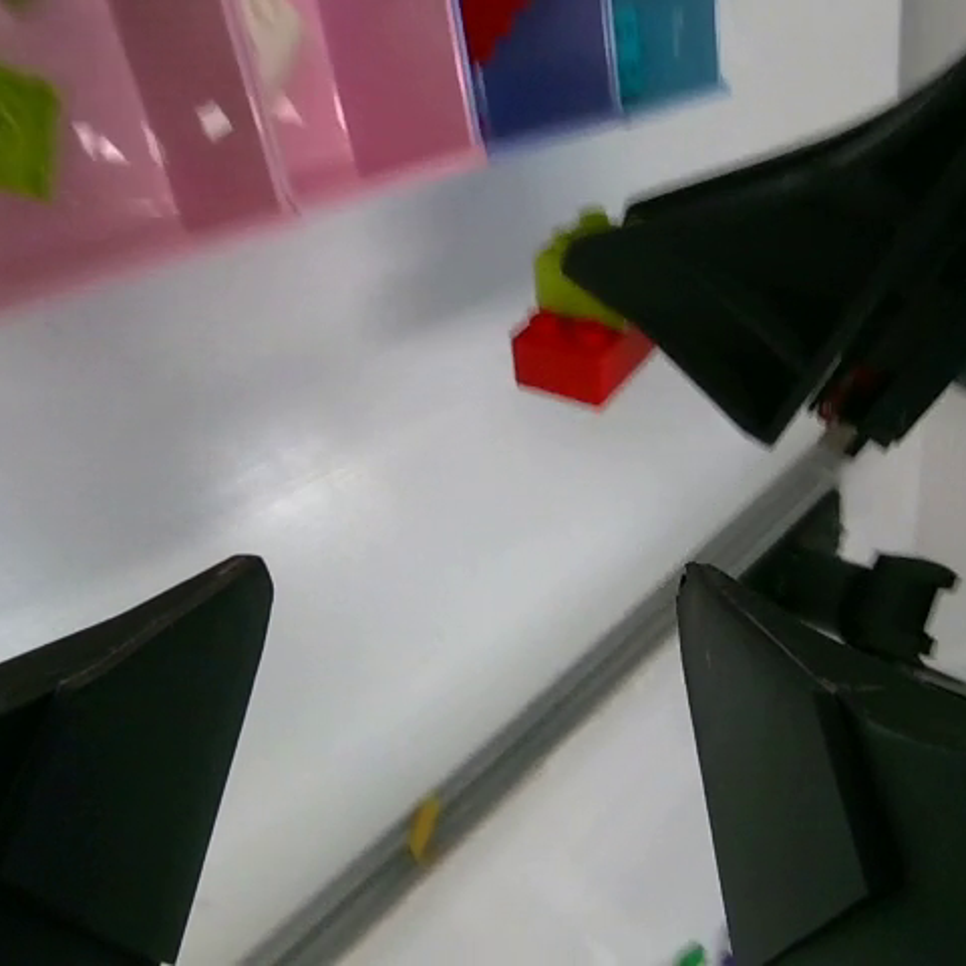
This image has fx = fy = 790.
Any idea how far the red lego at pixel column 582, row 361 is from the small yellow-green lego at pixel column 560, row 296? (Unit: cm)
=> Around 2.3 cm
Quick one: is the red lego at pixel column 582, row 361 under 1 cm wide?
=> Nope
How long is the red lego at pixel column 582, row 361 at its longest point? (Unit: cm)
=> Around 3.8 cm
